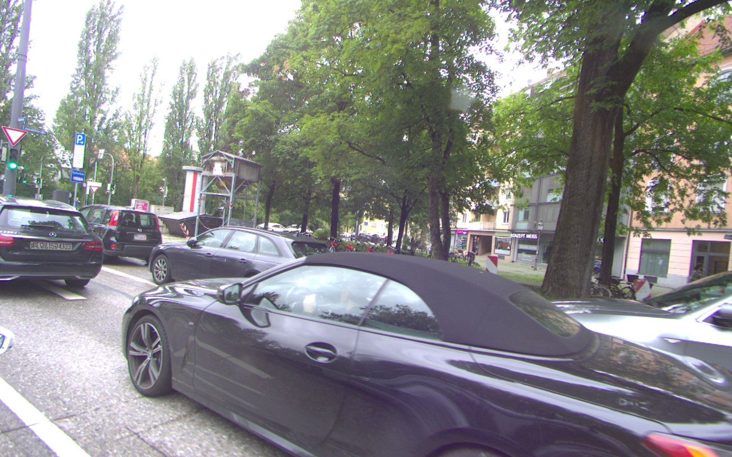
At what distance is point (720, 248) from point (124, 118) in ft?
234

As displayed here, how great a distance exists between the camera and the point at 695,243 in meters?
25.6

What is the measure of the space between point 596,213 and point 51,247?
10.7m

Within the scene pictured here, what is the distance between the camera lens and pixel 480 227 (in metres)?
49.3

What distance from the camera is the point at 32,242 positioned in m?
5.51

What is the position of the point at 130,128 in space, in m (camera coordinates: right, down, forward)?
(-35.54, -15.90, 56.34)

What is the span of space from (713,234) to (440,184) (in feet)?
73.9

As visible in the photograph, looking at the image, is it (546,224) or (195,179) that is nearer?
(195,179)

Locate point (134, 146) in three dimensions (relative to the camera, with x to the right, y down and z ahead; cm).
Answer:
(-3558, -1353, 5748)

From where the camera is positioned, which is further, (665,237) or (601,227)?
(665,237)

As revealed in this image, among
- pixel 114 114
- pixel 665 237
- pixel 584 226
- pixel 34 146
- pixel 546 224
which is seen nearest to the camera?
pixel 584 226

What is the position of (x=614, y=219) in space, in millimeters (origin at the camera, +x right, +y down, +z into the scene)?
(9997, -756, 15252)

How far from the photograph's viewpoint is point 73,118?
47.7 m

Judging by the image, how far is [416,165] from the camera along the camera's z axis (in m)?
10.9

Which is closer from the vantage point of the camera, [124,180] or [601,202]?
[601,202]

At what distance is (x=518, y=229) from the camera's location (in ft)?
133

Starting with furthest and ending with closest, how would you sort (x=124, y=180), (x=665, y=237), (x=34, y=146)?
(x=124, y=180) → (x=34, y=146) → (x=665, y=237)

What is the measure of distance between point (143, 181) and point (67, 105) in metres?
16.5

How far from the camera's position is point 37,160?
51155 mm

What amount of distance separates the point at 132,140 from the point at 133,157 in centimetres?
382

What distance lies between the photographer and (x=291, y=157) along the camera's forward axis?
56.4 ft

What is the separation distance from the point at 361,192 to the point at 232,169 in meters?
17.3

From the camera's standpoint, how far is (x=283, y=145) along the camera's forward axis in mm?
17085
